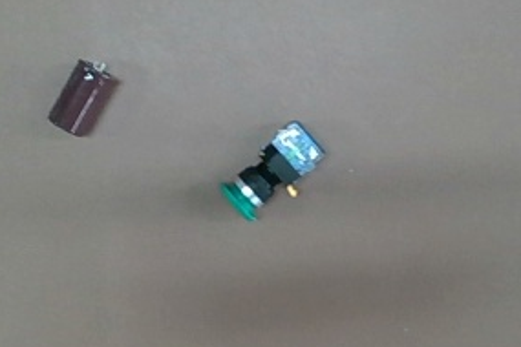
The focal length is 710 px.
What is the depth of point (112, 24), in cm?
53.5
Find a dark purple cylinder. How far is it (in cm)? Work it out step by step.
Pixel: (88, 88)
Edge pixels: (65, 130), (103, 64)
Span in pixels = sqrt((103 - 65)^2 + (130 - 64)^2) = 76 px
True span ≈ 5.8 cm
Distance = focal length * true span / span in pixels = 710 * 5.8 / 76 = 54.2 cm
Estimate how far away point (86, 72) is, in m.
0.519
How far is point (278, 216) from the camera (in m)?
0.555
